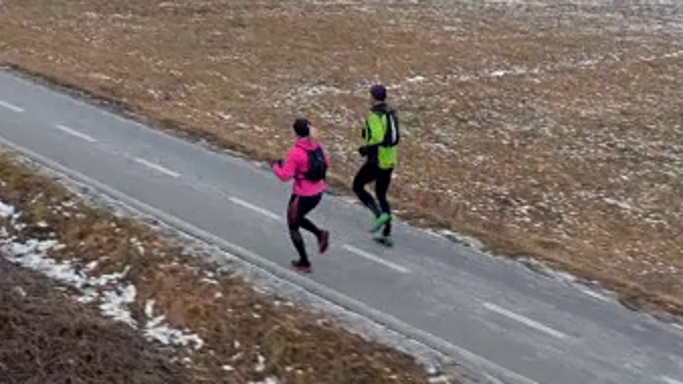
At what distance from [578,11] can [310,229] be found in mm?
38482

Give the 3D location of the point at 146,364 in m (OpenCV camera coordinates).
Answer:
(-2.01, 1.78, 8.54)

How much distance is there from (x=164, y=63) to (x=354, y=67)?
20.7 ft

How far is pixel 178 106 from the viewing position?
19.6 metres

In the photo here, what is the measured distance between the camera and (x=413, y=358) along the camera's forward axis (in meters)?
8.92

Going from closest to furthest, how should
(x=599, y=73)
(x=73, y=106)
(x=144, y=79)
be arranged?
(x=73, y=106)
(x=144, y=79)
(x=599, y=73)

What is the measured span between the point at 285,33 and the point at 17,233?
2148cm

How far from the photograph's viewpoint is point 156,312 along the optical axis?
9.61 m

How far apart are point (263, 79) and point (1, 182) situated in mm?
12547

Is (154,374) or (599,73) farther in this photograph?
(599,73)

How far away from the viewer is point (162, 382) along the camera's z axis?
8.30 metres

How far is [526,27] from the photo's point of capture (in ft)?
124

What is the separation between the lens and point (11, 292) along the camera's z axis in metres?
9.65

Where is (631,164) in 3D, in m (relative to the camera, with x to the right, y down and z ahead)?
(6.83, -0.65, 19.78)

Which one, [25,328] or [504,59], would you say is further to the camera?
[504,59]

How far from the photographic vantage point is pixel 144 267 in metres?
10.4

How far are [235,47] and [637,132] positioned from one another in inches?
524

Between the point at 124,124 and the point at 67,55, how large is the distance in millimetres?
8940

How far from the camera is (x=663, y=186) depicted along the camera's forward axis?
1843cm

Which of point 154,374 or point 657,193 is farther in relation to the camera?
point 657,193

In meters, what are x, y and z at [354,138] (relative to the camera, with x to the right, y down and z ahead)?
(0.30, -1.25, 19.24)

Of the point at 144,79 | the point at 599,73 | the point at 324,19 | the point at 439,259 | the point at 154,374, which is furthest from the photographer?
the point at 324,19

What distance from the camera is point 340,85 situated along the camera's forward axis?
24.6 m
